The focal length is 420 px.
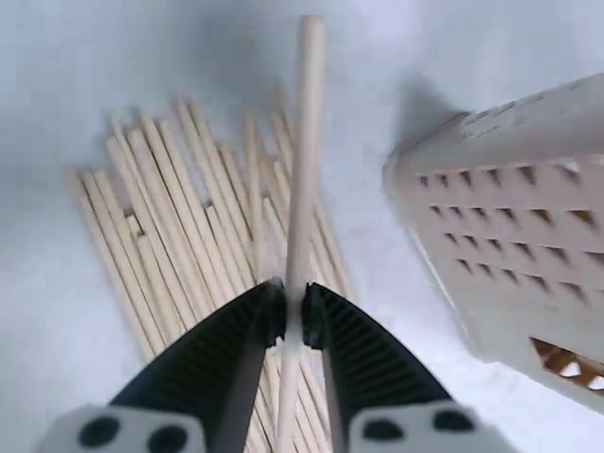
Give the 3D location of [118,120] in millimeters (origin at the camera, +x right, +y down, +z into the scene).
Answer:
(-86, -47, 191)

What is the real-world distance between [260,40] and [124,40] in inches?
2.38

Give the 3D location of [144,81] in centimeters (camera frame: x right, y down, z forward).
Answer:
(-7.4, -6.5, 19.1)

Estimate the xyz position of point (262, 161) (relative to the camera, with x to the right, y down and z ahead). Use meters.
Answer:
(-0.024, -0.032, 0.212)

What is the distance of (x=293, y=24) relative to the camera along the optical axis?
21.0cm

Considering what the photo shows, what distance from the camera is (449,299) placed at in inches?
9.82

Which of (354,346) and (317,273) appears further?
(317,273)

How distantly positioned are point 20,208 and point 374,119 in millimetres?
172

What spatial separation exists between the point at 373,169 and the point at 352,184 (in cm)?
1.5

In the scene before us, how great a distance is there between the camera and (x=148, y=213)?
198 millimetres

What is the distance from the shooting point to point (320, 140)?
0.22 meters

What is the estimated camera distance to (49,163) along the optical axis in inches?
7.28

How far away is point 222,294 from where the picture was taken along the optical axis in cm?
21.0

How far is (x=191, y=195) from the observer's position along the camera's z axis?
20.2cm

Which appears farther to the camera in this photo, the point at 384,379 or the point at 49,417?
the point at 49,417

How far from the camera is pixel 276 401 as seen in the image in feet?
0.72

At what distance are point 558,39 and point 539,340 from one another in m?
0.18

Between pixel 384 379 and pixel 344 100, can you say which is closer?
pixel 384 379

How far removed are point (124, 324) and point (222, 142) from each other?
97mm

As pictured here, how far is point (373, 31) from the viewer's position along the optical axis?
0.22 m

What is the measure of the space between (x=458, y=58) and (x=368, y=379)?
0.21m
